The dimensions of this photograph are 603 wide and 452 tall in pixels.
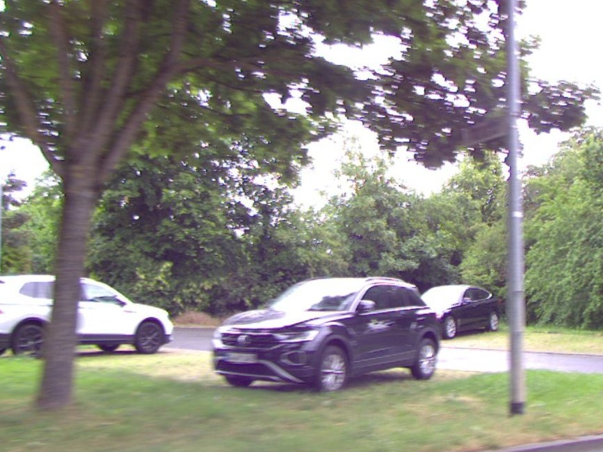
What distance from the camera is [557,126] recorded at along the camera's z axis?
801 cm

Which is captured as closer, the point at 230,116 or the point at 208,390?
the point at 208,390

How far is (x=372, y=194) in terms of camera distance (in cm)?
3531

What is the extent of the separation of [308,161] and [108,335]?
6636mm

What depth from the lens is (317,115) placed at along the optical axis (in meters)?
9.26

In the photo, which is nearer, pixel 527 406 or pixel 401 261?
pixel 527 406

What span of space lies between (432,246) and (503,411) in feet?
98.0

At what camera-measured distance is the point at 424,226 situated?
3697 centimetres

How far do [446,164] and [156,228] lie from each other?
2319 cm

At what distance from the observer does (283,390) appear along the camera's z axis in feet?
29.7

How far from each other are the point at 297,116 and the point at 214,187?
19669 mm

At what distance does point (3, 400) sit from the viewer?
7913 millimetres

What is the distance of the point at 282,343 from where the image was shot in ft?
27.9

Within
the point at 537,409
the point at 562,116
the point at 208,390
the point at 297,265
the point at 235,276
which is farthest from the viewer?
the point at 297,265

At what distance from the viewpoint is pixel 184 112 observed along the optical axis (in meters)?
10.1

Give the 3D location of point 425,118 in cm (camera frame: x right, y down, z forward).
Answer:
(153, -128, 853)

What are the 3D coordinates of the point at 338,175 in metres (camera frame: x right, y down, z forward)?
(1.99, -2.49, 36.24)

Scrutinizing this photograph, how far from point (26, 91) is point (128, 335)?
334 inches

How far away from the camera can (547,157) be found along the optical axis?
31.6 meters

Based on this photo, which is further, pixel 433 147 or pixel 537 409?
pixel 433 147

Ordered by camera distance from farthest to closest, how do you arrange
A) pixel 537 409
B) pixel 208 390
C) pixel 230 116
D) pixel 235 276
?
pixel 235 276 > pixel 230 116 > pixel 208 390 > pixel 537 409

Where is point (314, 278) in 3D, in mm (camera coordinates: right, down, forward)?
(674, 2449, 33033)

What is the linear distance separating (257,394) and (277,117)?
3.64 m
